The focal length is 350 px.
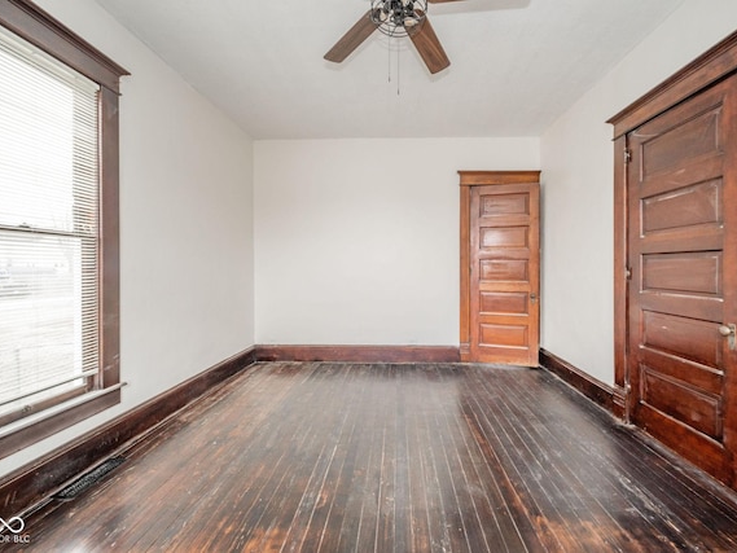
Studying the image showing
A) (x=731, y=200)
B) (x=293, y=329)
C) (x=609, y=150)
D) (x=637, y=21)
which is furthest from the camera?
(x=293, y=329)

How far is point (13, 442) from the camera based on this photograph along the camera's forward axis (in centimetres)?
189

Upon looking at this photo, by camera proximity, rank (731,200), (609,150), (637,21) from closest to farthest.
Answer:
(731,200)
(637,21)
(609,150)

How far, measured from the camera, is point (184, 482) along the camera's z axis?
2.13 metres

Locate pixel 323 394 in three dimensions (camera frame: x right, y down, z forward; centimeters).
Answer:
(-45, 120, 354)

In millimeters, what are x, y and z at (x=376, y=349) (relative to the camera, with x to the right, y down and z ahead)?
(116, 981, 4683)

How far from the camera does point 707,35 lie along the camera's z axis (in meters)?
2.02

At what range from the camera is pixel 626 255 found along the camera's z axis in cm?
273

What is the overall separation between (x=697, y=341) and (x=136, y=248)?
395 cm

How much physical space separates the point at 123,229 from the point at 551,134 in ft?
14.9

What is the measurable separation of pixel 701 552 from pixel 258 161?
5325 millimetres

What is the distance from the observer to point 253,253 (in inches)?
192

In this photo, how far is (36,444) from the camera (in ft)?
6.62

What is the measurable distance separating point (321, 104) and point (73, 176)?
2325 millimetres

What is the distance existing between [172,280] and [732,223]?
3.99 m

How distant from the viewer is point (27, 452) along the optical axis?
6.46 feet

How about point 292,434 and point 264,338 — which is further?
point 264,338

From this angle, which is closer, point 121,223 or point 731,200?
point 731,200

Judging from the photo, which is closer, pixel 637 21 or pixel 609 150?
pixel 637 21

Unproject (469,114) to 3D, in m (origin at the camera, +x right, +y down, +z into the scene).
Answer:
(1.16, -1.83, 3.89)

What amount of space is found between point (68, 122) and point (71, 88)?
8.5 inches

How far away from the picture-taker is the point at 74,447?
2194 millimetres

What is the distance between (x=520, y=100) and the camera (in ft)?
11.7
